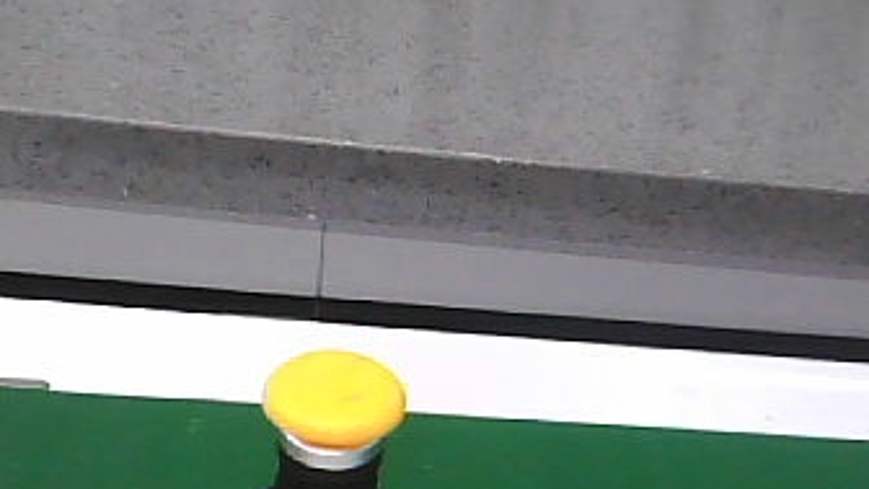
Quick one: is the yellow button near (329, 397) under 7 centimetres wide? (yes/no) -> yes
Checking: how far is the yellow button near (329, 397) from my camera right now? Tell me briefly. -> Depth: 33.1 centimetres.
